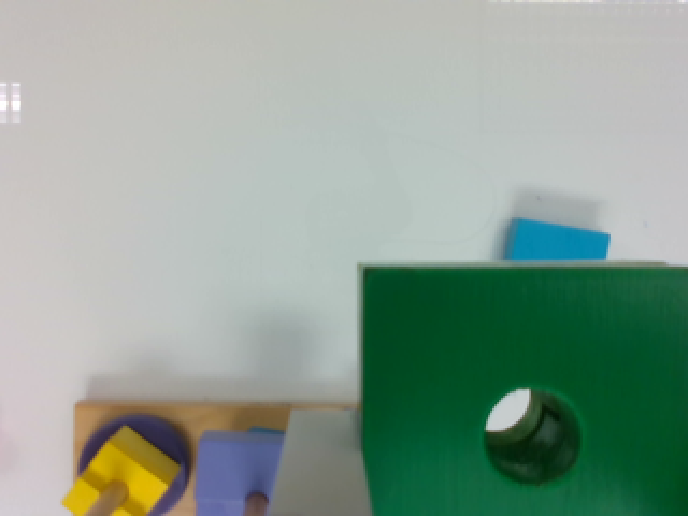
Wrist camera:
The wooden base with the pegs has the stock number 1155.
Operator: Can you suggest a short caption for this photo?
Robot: Colourful blocks and a wooden peg base on a white surface.
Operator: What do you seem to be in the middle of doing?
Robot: You seem to be working on a shape-stacking toy, placing pieces with holes onto the pegs of a wooden base.
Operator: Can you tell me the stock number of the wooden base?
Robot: The wooden base's stock number is 1155.
Operator: Tell me how far into the scene the blue square block @ (x=557, y=239) sits, measured from the camera. Report lengths in inches.
Robot: The blue square block @ (x=557, y=239) sits about 19.3 inches away.
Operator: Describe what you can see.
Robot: A large green block with a round hole fills the lower right, partly hiding a bright blue piece behind it, while yellow and purple pieces sit on pegs on a wooden base at the lower left, all on a white surface.
